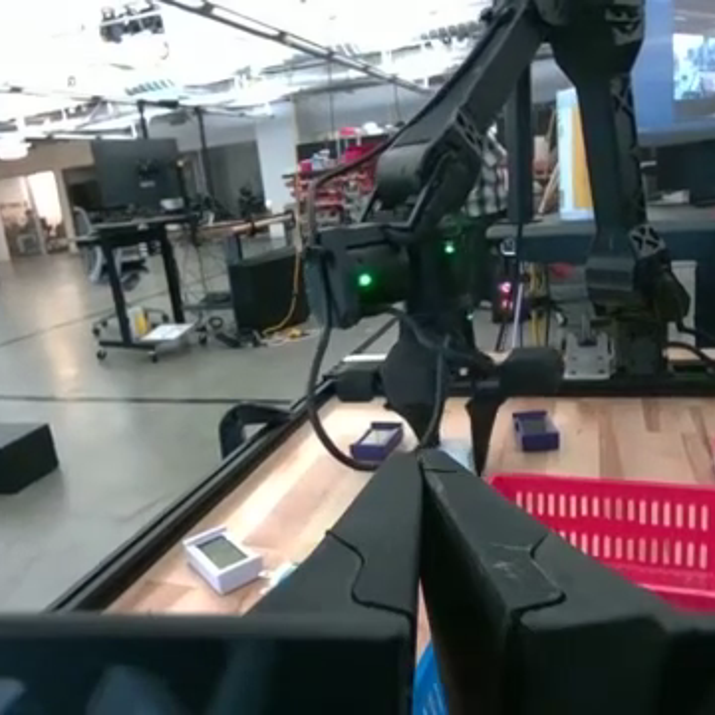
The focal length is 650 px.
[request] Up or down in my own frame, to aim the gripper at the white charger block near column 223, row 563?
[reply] down
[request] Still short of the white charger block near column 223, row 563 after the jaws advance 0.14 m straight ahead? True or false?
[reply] true
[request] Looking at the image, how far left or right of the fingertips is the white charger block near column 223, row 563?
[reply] left by 10.6 cm
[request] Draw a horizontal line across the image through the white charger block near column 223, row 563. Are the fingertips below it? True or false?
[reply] false
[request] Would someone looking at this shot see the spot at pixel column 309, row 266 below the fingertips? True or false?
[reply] false
